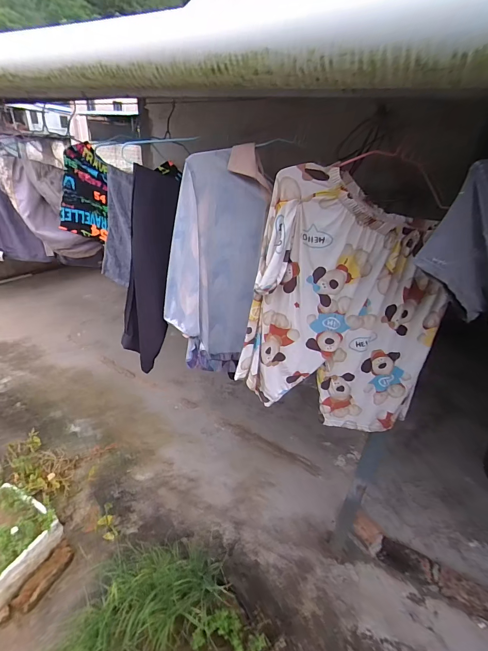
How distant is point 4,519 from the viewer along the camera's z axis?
135.5cm

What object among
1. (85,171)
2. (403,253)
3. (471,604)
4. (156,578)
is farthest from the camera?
(471,604)

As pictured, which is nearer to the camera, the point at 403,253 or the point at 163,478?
the point at 403,253

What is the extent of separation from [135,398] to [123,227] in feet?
4.952

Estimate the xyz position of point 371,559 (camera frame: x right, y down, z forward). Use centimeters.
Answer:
(56.8, 104.4, 142.9)

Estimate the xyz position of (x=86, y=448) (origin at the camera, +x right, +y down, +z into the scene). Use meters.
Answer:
(-0.908, 0.706, 1.845)

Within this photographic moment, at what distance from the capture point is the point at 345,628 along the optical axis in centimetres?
123.3

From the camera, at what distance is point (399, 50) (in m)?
0.376

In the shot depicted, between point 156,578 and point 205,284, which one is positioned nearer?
point 205,284

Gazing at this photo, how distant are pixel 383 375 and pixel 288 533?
1.072 meters

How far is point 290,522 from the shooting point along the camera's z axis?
5.137 feet

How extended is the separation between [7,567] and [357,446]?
1.787m

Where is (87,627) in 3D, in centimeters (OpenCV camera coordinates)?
(-46.8, 90.4, 95.8)

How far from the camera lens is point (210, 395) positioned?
7.879 ft

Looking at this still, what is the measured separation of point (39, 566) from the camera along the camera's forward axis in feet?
4.170

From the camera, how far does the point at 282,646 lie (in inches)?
45.86

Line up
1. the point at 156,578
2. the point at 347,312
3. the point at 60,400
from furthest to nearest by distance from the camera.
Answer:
the point at 60,400
the point at 156,578
the point at 347,312

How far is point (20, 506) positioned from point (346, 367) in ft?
4.916

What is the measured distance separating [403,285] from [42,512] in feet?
5.258

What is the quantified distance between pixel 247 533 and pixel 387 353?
3.854 feet

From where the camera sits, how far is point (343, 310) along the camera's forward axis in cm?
76.0

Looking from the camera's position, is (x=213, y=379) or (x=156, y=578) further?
(x=213, y=379)

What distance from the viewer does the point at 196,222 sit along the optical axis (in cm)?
73.4
